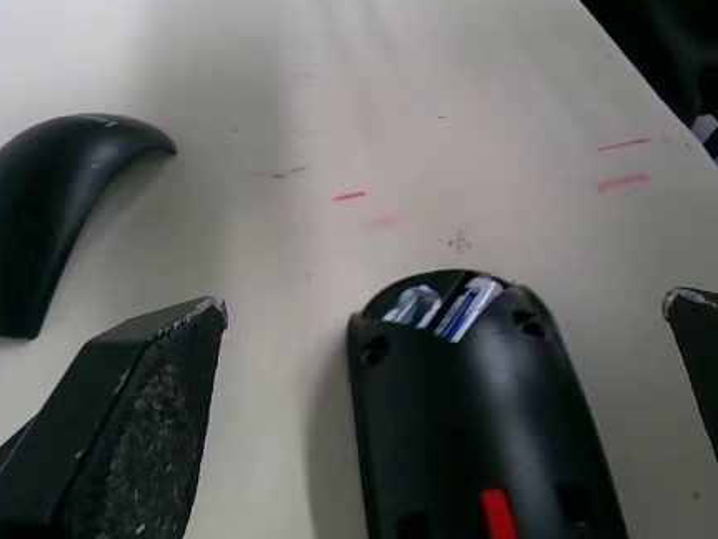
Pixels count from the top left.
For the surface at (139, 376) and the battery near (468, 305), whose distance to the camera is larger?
The battery near (468, 305).
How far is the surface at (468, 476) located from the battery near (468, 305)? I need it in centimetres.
4.8 cm.
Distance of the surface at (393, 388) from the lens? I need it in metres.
0.168 m.
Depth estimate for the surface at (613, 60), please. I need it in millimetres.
283 mm.
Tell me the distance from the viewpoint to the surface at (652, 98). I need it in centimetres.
26.3 cm.
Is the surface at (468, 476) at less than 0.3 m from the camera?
Yes.
